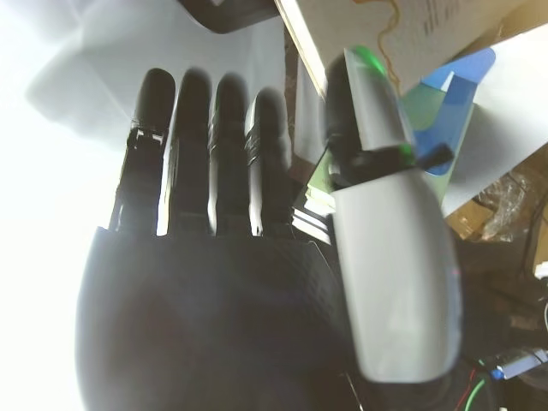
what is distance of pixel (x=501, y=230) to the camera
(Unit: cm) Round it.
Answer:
88
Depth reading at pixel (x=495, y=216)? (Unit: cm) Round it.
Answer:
88
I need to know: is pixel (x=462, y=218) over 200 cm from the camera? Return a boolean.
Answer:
false
